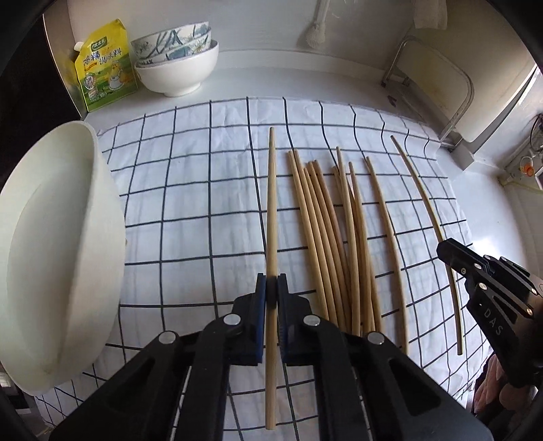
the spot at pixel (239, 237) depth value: 17.8 centimeters
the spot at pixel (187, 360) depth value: 6.6 centimeters
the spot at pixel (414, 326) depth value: 15.7 centimeters
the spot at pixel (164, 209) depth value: 18.1 centimeters
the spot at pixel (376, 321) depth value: 15.5 centimeters
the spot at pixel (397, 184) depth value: 22.4 centimeters
